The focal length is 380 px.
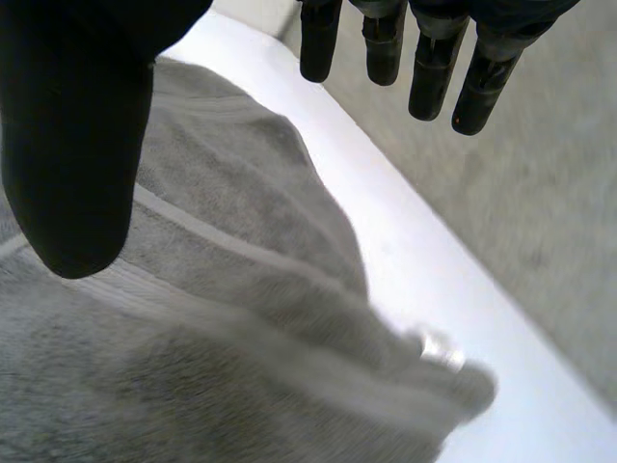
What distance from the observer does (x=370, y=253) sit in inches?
17.58

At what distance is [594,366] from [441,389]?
0.365m

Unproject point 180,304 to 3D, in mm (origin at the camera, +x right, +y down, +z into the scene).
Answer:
(-84, 51, 256)

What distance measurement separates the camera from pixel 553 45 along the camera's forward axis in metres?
0.569

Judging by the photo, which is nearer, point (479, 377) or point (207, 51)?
point (479, 377)

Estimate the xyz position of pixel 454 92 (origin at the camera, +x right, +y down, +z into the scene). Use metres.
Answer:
(0.265, -0.242, 0.671)

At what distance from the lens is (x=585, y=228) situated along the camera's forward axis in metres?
0.547

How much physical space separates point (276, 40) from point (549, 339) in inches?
33.97

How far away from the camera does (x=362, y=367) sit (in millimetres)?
302

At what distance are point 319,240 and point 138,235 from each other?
169 mm

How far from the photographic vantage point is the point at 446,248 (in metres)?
0.608

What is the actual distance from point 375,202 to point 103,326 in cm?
42.3

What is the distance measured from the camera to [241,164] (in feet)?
1.285

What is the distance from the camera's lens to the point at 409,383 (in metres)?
0.319

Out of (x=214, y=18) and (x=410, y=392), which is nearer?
(x=410, y=392)

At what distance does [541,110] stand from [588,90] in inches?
2.41

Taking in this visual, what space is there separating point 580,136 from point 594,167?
0.049 m

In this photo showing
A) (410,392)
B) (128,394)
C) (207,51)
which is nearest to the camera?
(128,394)

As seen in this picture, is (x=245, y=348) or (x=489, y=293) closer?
(x=245, y=348)

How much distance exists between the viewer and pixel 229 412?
0.226 meters

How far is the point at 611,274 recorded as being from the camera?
528 mm

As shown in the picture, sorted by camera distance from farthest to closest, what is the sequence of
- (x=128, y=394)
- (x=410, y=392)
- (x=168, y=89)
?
1. (x=168, y=89)
2. (x=410, y=392)
3. (x=128, y=394)

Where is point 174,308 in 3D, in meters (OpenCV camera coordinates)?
(-0.086, 0.053, 0.251)
